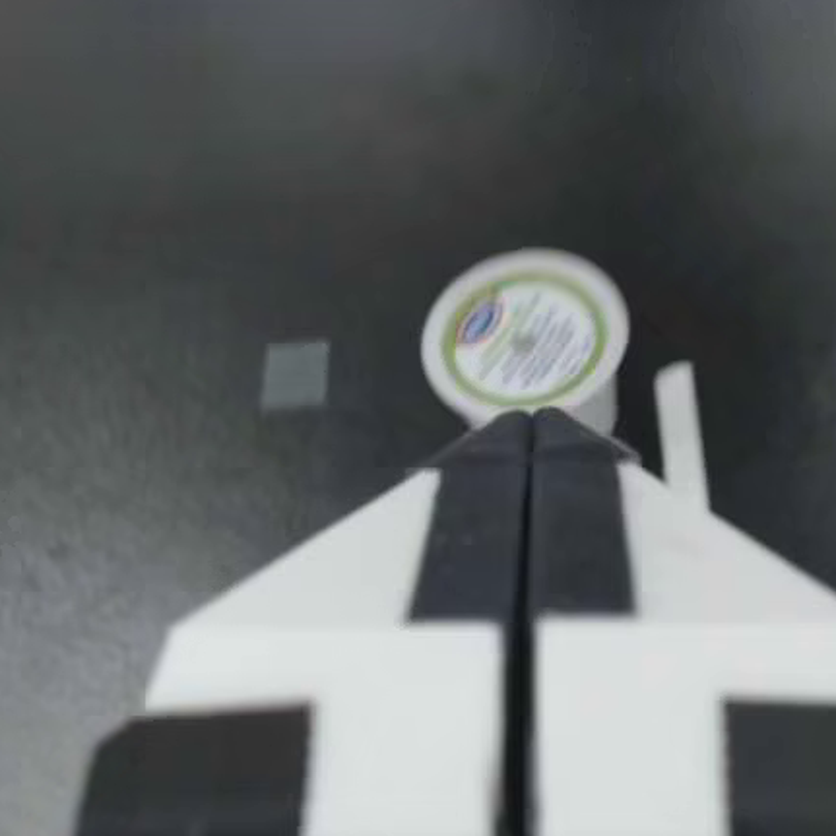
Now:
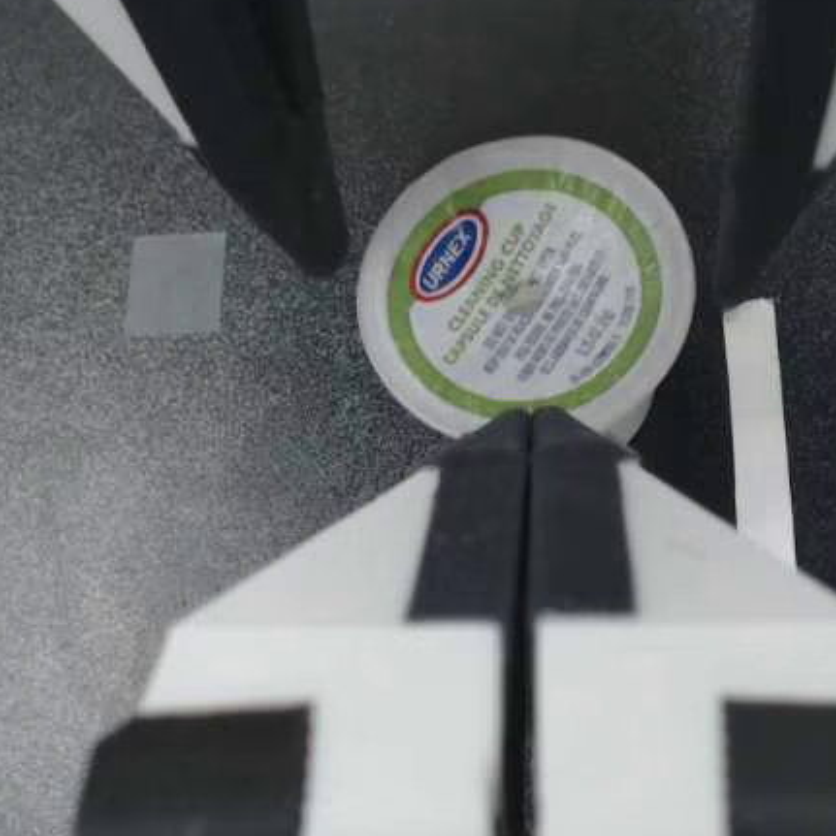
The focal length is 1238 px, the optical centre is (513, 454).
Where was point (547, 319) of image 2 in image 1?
[539, 354]
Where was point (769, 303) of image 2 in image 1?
[688, 362]
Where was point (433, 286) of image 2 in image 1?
[469, 337]
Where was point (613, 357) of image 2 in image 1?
[577, 373]
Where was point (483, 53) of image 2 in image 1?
[498, 224]
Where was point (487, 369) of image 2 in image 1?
[503, 383]
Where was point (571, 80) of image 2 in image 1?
[556, 238]
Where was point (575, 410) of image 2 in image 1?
[557, 402]
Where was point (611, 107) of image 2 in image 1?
[583, 253]
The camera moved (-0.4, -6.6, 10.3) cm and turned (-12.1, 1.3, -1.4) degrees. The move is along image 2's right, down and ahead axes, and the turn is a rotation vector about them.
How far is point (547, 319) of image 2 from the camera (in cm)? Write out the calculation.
In image 1: (539, 354)
Lens distortion: small
Corrected for the turn = (539, 354) rotated by (12.1, -1.3, 1.4) degrees = (517, 83)
Shift in y = 83 - 319 = -236 px
Pixels from centre = 83 - 454 = -371 px
Depth = (focal length · move down - pixels from centre · move ahead) / shift = (1238 · (-6.6) - (-371) · 10.3) / (-236) = (-8170.8 - (-3821.3)) / (-236) = -4349.5 / (-236) = 18.4 cm
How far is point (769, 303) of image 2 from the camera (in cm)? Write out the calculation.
In image 1: (688, 362)
Lens distortion: small
Corrected for the turn = (688, 362) rotated by (12.1, -1.3, 1.4) degrees = (671, 96)
Shift in y = 96 - 303 = -207 px
Pixels from centre = 96 - 454 = -358 px
Depth = (focal length · move down - pixels from centre · move ahead) / shift = (1238 · (-6.6) - (-358) · 10.3) / (-207) = (-8170.8 - (-3687.4)) / (-207) = -4483.4 / (-207) = 21.7 cm
